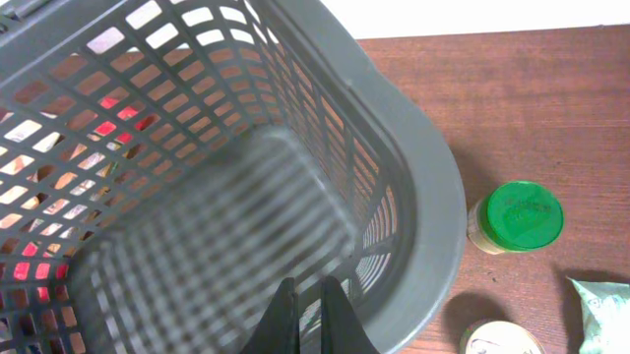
[request] is the green-lidded jar located at <517, 216> behind pixel <96, 302> depth-wise
Yes or no?
[reply] no
[request] How far is pixel <96, 323> from where the picture was taken? Round it. Reply in plain English.
[reply] Close to 40 cm.
[request] Judging from the image, how far is the green-lidded jar located at <517, 216> from pixel <96, 323>? Round it. Reply in plain English.
[reply] Estimated: 50 cm.
[request] Roughly how far is pixel <321, 46> from pixel <516, 227> in the actual scene? Round it. Reply in plain English.
[reply] About 26 cm apart.
